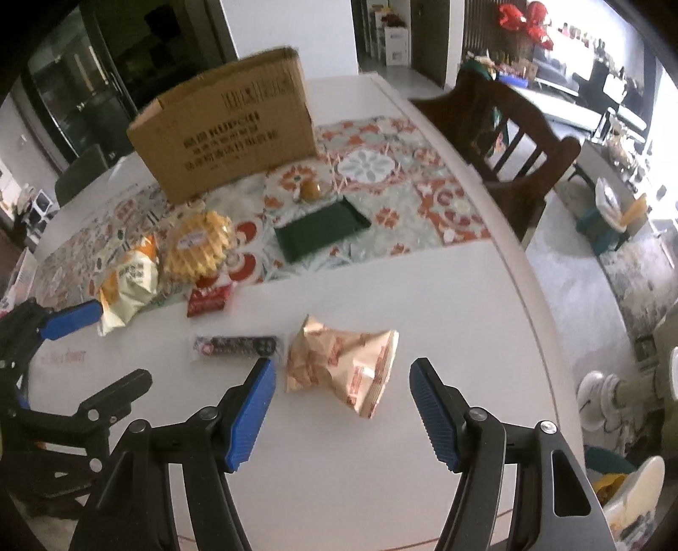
- Looking at this photo, is the spot at (352, 463) or the dark wrapped bar at (235, 346) farther from where the picture was taken?
- the dark wrapped bar at (235, 346)
- What distance separates the tan crinkled pack at (339, 364) from the spot at (426, 128)?
- about 15.0 inches
- Estimate the true distance between the patterned mat at (423, 203) and the spot at (352, 463).
- about 10.5 inches
